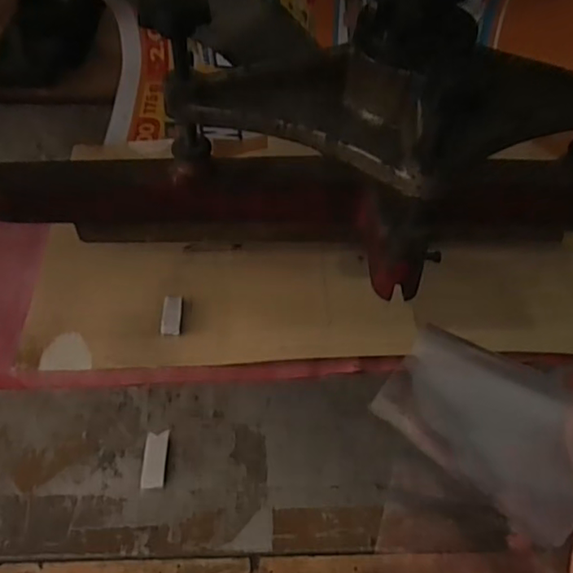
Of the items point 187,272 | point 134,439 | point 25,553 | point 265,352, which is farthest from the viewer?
point 187,272

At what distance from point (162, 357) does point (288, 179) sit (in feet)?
0.451

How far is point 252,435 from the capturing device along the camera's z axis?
1.104ft

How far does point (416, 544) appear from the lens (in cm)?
28.3

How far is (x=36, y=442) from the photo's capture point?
1.079 ft

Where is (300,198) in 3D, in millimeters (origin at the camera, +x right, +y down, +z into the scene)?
(9, -55, 365)

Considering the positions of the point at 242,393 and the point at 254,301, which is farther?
the point at 254,301

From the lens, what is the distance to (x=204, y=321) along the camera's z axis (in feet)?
1.261

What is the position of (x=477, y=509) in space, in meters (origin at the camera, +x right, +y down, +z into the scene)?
(0.093, 0.109, 0.282)

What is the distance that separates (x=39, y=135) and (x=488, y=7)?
42.5 centimetres

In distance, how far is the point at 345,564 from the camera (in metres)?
0.296

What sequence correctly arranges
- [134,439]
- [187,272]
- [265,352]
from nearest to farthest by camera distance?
1. [134,439]
2. [265,352]
3. [187,272]

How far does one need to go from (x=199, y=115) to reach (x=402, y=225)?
0.123 metres

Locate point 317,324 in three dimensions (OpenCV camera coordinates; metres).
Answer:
(0.020, 0.025, 0.387)

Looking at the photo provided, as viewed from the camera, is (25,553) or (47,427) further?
(47,427)

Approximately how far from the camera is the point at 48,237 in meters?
0.439

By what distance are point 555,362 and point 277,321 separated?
18.2 cm

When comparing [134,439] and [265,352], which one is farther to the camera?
[265,352]

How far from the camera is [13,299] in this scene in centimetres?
39.4

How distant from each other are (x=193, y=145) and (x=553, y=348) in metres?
0.263

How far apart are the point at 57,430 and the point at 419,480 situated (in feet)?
0.668

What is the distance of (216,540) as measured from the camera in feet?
0.974

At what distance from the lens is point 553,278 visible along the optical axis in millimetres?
419
